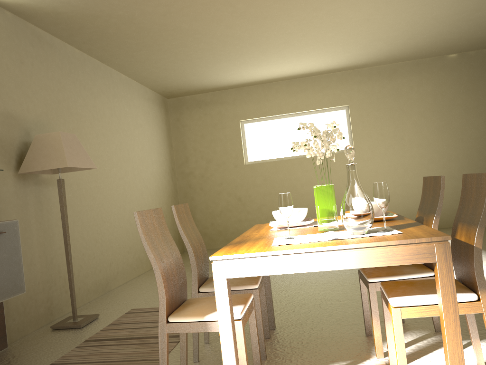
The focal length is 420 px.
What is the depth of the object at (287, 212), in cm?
214.5
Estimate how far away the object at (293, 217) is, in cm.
274.1
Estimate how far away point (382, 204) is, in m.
1.956
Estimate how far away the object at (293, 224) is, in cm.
274.1
